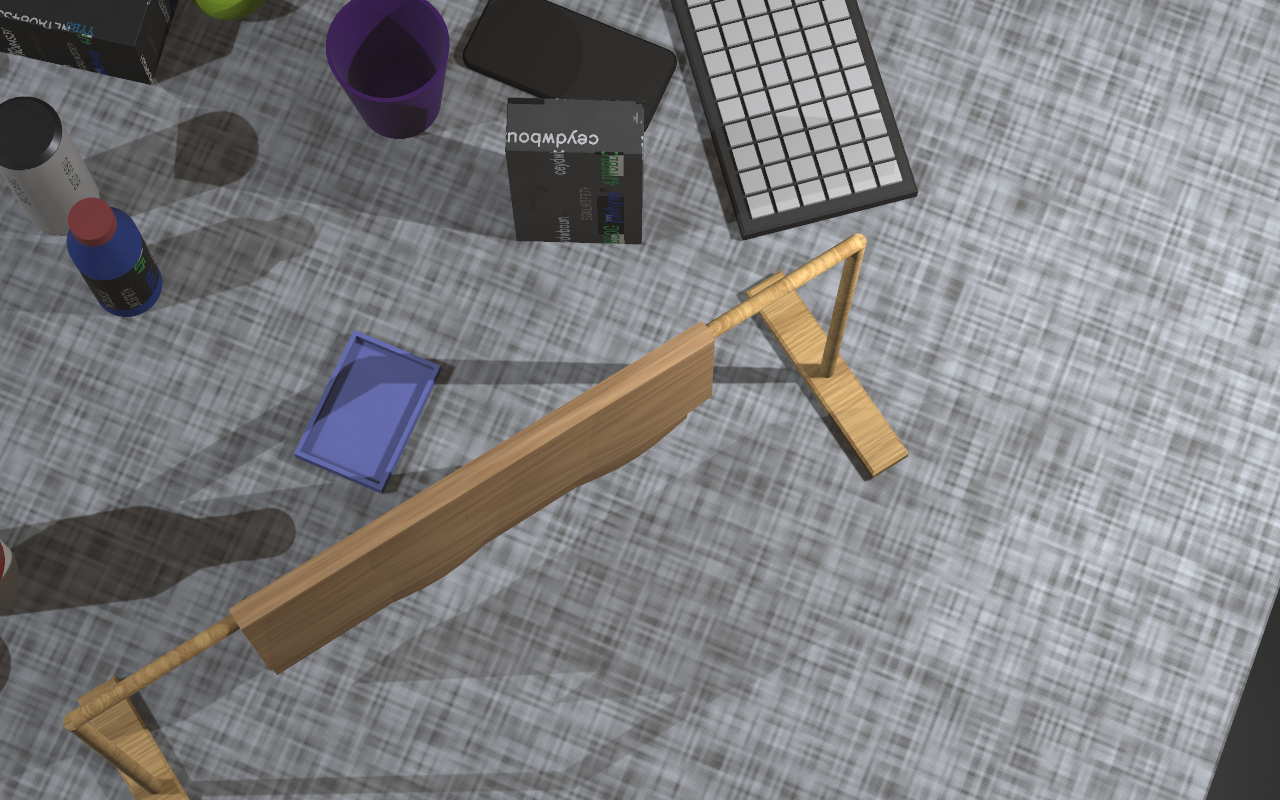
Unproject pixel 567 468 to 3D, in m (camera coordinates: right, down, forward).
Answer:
(-0.044, 0.042, 1.567)

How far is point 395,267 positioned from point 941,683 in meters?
0.483

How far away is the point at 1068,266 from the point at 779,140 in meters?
0.225

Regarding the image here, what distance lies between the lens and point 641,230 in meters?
1.798

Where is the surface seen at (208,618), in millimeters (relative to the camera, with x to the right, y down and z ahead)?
(-295, 149, 1747)

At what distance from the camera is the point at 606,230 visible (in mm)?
1800

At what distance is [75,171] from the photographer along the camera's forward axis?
175.5 cm

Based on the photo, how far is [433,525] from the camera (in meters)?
1.504

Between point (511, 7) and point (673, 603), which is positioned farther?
point (511, 7)

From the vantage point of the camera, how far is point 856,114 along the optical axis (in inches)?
72.43

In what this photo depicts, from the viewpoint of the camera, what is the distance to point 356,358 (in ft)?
5.897

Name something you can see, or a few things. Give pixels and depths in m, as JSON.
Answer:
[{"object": "can", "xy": [42, 163], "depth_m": 1.703}, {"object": "box", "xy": [576, 169], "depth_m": 1.691}]

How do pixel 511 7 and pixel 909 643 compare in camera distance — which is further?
pixel 511 7

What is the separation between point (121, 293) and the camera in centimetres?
176.2

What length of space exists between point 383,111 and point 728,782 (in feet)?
1.703

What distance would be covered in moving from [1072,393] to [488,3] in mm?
509

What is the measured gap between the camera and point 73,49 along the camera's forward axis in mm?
1828
